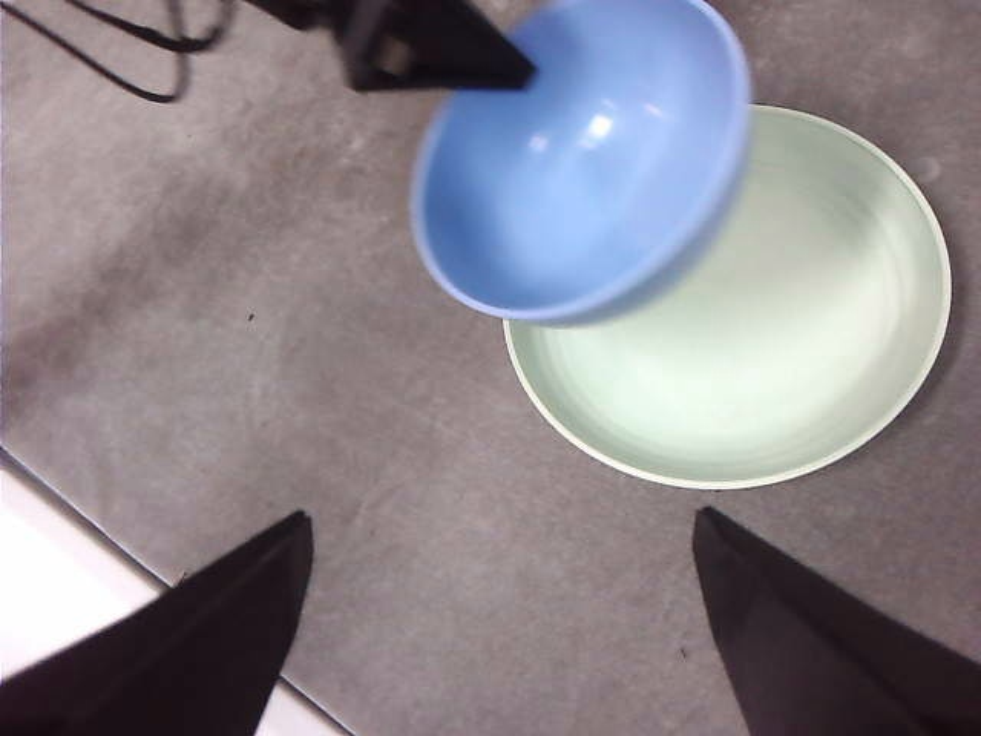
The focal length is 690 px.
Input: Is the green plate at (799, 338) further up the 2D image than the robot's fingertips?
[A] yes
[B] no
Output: A
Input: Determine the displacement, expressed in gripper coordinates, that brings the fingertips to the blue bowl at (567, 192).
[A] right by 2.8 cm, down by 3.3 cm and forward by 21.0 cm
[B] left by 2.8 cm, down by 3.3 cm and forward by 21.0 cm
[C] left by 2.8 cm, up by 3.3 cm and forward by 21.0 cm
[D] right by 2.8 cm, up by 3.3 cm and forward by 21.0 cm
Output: D
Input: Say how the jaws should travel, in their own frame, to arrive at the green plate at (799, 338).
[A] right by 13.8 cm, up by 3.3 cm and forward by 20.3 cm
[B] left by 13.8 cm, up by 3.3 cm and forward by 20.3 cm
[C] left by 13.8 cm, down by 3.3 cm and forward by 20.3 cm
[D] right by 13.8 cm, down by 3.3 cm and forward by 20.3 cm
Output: D
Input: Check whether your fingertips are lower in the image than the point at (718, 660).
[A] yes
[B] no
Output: B
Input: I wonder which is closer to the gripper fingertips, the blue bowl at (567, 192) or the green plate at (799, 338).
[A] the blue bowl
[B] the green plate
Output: A
